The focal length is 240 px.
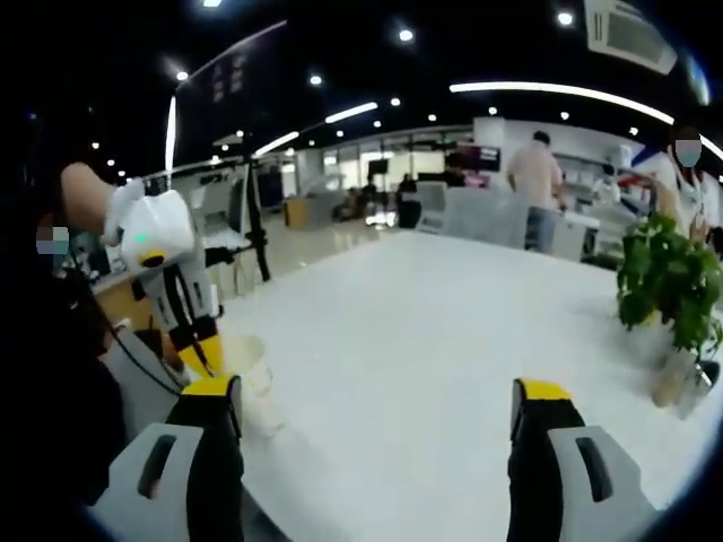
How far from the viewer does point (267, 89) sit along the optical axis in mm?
2810

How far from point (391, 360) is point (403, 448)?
0.17 meters

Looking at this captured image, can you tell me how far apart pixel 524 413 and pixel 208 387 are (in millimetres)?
126

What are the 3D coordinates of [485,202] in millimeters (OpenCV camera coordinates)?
(549, -356, 1057)

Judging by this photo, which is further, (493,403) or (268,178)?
(268,178)

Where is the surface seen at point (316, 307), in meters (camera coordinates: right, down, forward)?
(-0.143, 0.083, 0.589)

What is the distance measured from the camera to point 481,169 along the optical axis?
261.1 cm

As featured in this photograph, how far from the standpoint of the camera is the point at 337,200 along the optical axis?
201.70 inches

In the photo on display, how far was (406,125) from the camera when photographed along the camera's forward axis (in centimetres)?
491.5

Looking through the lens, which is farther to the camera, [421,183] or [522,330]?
[421,183]

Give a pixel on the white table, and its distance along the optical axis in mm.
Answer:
[429,339], 450 mm

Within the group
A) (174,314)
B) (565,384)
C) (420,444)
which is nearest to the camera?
(174,314)

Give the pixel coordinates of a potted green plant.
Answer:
(667,288)

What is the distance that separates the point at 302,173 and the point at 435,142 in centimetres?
319.9

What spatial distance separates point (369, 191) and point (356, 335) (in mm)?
5148

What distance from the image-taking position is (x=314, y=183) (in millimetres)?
5262

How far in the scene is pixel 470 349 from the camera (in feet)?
1.34

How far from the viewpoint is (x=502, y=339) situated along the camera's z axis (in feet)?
1.39

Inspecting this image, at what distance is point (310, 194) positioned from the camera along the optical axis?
16.343 ft
